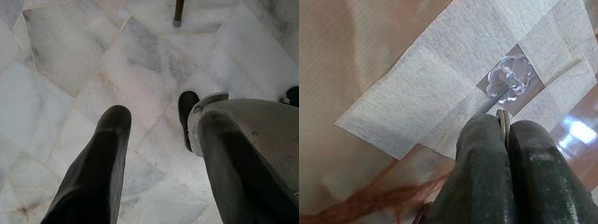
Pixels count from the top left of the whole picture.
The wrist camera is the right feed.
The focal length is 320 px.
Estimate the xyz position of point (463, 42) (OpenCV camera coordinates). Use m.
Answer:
(0.006, -0.026, 0.117)

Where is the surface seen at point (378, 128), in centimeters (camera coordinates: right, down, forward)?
(-2.7, 0.6, 12.3)

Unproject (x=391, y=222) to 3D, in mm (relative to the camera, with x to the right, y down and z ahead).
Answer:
(-29, 57, 164)

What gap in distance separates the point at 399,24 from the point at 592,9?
93 millimetres

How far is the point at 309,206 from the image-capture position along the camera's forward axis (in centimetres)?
13.1

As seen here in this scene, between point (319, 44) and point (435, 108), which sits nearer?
point (319, 44)

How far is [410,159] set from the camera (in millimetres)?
141

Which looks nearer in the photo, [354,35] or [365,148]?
[354,35]

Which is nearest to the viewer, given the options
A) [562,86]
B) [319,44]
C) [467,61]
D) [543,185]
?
[543,185]

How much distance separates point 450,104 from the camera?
0.430 feet

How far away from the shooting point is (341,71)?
104mm

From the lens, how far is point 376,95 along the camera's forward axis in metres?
0.11

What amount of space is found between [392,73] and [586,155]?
18.0cm

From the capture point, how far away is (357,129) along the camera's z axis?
119 mm

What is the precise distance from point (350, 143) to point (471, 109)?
52 mm

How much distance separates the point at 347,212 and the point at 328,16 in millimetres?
90

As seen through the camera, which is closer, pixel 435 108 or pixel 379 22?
pixel 379 22

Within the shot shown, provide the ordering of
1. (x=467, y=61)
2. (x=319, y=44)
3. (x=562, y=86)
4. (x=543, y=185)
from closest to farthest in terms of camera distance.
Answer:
(x=543, y=185) < (x=319, y=44) < (x=467, y=61) < (x=562, y=86)

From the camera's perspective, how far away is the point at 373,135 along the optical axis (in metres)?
0.12

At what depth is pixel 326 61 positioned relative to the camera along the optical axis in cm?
10.0

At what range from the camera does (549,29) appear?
133 mm

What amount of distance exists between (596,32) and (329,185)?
143mm
